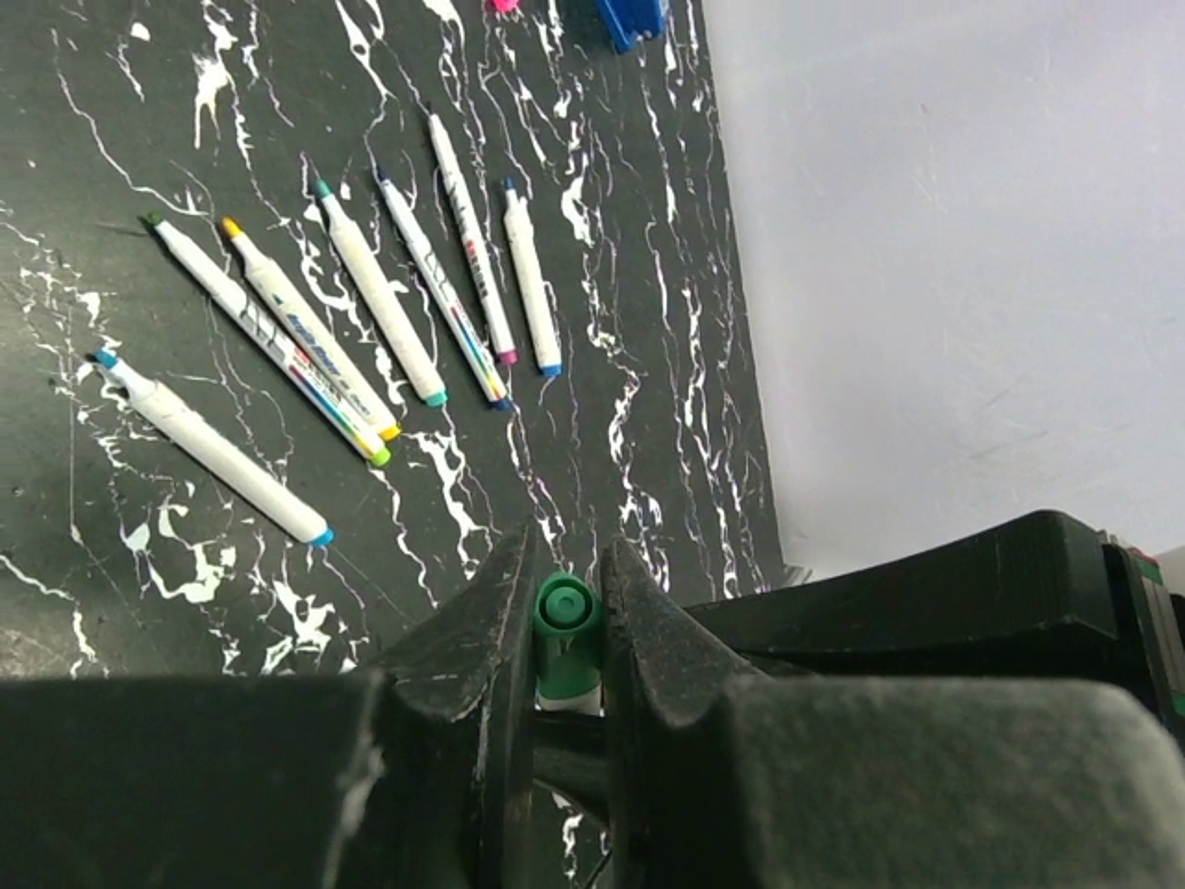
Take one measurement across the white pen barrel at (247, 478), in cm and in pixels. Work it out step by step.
True size ≈ 8.7 cm
Endpoints: (147, 394), (322, 540)
Size in pixels = √((322 - 147)² + (540 - 394)²) = 228 px
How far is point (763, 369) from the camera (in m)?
0.702
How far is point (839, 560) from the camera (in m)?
0.752
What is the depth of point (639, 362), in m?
0.519
